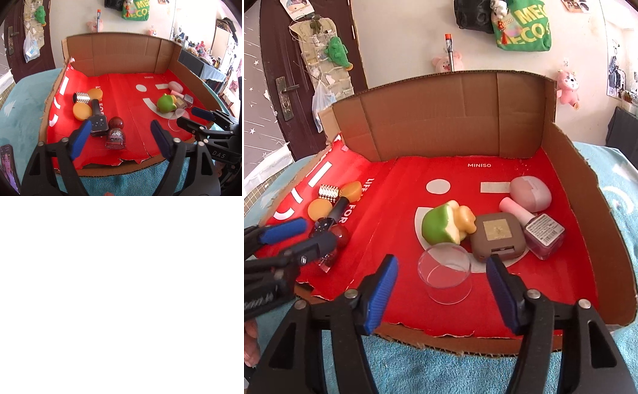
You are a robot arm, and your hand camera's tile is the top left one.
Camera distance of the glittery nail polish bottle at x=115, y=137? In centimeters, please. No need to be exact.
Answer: Around 12 centimeters
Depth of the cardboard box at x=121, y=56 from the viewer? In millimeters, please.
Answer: Around 258 millimeters
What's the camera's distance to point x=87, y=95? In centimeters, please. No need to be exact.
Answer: Around 18 centimeters
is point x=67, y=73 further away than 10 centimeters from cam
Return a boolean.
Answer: True
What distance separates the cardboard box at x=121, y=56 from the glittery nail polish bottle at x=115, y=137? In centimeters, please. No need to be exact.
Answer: Around 22 centimeters
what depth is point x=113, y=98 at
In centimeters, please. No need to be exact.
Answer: Around 21 centimeters
